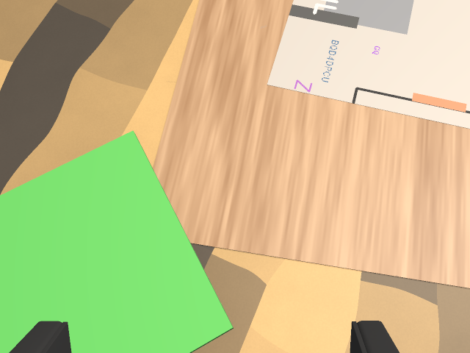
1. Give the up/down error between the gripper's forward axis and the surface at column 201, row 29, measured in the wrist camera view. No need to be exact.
94mm up
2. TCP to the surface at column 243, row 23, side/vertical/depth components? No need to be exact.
5mm to the right, then 97mm up, then 142mm forward
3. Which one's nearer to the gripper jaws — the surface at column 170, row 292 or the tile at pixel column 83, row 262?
the surface at column 170, row 292
